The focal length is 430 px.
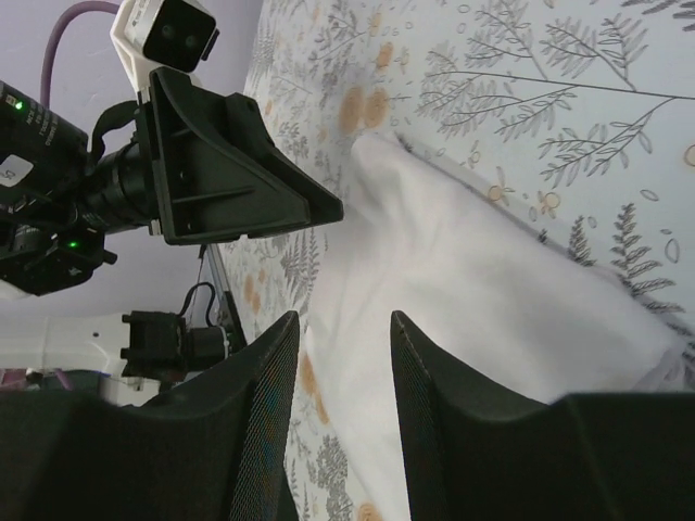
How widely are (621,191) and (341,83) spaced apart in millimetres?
278

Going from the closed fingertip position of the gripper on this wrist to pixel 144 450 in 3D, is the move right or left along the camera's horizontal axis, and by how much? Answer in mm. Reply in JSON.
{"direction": "left", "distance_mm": 20}

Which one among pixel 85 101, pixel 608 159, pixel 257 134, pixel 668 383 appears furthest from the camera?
pixel 85 101

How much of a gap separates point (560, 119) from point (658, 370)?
111 millimetres

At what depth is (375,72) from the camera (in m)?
0.332

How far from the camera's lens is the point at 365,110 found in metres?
0.341

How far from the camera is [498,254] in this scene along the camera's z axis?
0.201 metres

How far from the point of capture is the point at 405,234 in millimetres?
249

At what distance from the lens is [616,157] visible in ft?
0.550

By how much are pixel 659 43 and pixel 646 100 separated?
2.0cm

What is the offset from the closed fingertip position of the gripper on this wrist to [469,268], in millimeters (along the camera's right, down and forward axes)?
(62, -18, 62)

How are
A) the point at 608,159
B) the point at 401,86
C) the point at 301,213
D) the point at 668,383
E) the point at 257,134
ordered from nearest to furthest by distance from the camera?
1. the point at 668,383
2. the point at 608,159
3. the point at 301,213
4. the point at 257,134
5. the point at 401,86

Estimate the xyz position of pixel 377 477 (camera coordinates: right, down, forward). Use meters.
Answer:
(0.018, 0.127, 0.254)

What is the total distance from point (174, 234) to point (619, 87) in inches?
8.86

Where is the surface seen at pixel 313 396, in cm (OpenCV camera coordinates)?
(-3.1, 11.9, 38.7)

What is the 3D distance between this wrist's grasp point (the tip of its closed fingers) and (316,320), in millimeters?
195

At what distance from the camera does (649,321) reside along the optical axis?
0.154m

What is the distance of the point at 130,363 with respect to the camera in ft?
1.679

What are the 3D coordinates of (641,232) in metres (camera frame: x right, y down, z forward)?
(0.110, -0.012, 0.158)

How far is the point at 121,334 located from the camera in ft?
1.677

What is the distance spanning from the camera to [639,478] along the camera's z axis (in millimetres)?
30

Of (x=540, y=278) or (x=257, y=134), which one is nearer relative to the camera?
(x=540, y=278)

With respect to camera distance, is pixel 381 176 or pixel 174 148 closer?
pixel 174 148

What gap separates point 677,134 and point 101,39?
28.09 inches

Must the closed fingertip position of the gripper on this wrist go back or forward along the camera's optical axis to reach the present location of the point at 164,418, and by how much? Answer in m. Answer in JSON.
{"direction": "back", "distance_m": 0.106}

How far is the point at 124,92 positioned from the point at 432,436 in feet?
2.430

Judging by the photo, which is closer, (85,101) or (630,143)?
(630,143)
